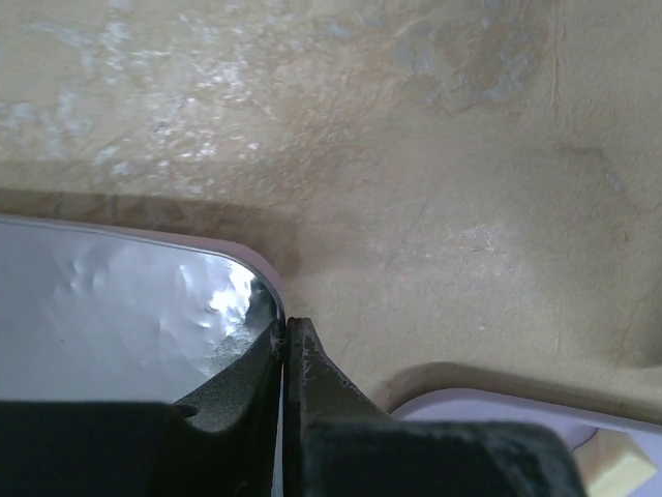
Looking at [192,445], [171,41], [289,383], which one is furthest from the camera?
[171,41]

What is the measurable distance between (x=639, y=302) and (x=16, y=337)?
251mm

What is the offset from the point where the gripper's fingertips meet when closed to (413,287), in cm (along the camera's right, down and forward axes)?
(4.5, -1.1, 2.8)

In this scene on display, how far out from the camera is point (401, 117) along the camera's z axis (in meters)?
0.151

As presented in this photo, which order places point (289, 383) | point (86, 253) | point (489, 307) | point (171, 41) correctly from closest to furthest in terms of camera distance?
point (289, 383)
point (171, 41)
point (86, 253)
point (489, 307)

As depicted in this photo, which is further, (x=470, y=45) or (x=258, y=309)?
(x=258, y=309)

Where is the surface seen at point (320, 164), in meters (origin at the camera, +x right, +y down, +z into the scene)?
(-0.004, -0.029, 0.156)

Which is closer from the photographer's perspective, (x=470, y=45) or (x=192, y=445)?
(x=192, y=445)

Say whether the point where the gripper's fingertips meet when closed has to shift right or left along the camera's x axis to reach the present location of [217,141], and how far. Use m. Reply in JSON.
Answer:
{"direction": "left", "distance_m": 0.027}

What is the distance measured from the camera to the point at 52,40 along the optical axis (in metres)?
0.138

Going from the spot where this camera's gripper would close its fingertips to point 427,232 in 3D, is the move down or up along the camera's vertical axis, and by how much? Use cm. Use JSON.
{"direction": "up", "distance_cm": 3.2}

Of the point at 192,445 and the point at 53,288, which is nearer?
the point at 192,445

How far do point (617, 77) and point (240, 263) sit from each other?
141mm

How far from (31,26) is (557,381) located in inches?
9.42

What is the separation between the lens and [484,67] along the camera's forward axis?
146 millimetres

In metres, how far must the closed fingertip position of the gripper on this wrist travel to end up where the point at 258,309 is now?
0.025

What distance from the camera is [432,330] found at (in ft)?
0.602

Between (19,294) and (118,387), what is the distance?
0.053 meters

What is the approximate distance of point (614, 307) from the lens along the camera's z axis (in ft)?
0.598

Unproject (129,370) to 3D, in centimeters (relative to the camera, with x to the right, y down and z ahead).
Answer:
(-8.2, 5.0, 17.7)

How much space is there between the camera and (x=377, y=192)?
161mm

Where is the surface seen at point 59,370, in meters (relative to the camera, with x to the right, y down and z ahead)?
(-0.112, 0.050, 0.178)

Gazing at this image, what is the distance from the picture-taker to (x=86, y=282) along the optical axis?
0.164 meters

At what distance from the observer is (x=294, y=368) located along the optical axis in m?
0.099

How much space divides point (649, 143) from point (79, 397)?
240 mm

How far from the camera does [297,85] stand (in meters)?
0.146
